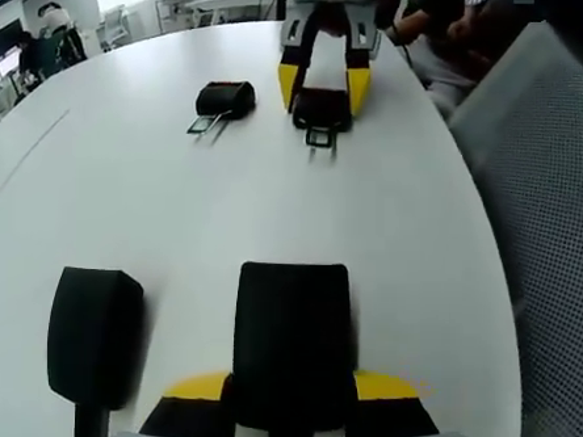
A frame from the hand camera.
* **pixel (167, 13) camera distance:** 291.7 cm
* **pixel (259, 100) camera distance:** 27.6 cm
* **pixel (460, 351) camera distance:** 12.1 cm
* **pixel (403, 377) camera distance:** 11.5 cm
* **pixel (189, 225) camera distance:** 17.3 cm
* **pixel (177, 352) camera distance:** 12.3 cm
